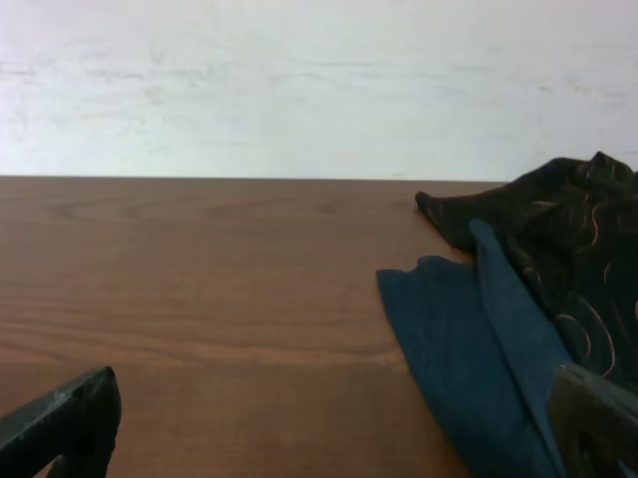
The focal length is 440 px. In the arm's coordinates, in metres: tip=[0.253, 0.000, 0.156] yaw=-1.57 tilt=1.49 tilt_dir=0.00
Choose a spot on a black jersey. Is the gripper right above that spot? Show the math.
Black jersey: at (630, 256)
Going straight down, the gripper lands: below the image
Offset right in the image ≈ 0.229 m
Offset up in the image ≈ 0.220 m
Image right, in the arm's axes = (cos(yaw), sin(yaw)) = (cos(-1.57), sin(-1.57)) = (0.001, -1.000)
Image up, in the arm's axes = (-sin(yaw), cos(yaw)) = (1.000, 0.001)
Move = offset right × image right + offset up × image up = 0.229 × (0.001, -1.000) + 0.220 × (1.000, 0.001) = (0.220, -0.229) m
New position = tip + move = (0.253, 0.000) + (0.220, -0.229) = (0.473, -0.229) m
Length of the move = √(0.220² + (-0.229)²) = 0.318 m
Lined up (within 0.02 m)? 0.318 ≥ 0.02, so no
